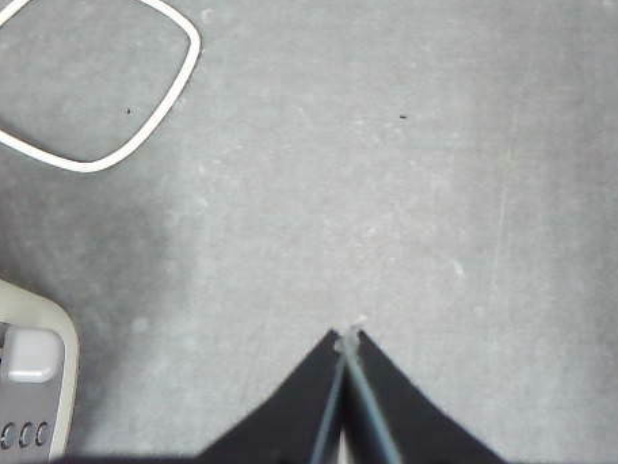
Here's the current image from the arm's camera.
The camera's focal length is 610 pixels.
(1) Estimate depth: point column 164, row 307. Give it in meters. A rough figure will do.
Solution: about 0.47 meters
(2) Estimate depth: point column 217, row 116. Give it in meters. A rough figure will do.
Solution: about 0.51 meters
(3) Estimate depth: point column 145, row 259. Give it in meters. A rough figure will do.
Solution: about 0.48 meters
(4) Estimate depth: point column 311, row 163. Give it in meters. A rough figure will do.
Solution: about 0.50 meters
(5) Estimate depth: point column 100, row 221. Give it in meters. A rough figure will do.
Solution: about 0.49 meters
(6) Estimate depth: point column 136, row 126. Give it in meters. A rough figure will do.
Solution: about 0.51 meters
